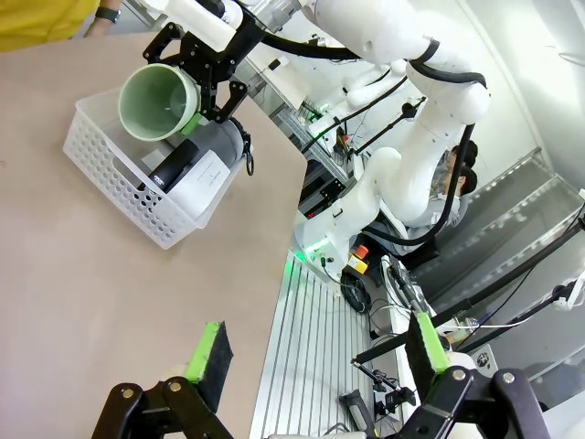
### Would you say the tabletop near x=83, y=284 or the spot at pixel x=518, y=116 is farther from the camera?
The spot at pixel x=518, y=116 sits farther back.

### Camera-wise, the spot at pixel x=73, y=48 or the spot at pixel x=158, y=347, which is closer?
The spot at pixel x=158, y=347, it seems.

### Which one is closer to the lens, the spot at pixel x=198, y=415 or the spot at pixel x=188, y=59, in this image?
I'd say the spot at pixel x=198, y=415.

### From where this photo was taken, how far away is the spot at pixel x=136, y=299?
Maybe 13.0 inches.

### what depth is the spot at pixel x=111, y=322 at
The spot at pixel x=111, y=322 sits about 11.4 inches away.

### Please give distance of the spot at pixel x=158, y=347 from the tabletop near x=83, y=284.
Estimated: 4.1 inches.

